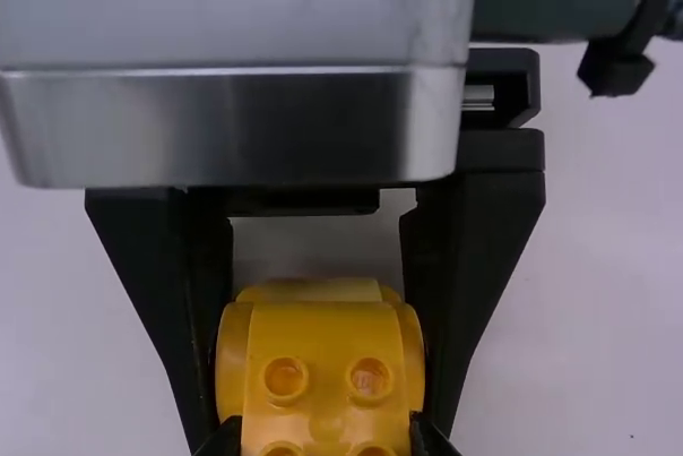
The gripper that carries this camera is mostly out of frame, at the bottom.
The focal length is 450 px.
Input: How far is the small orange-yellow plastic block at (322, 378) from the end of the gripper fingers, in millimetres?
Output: around 17 millimetres
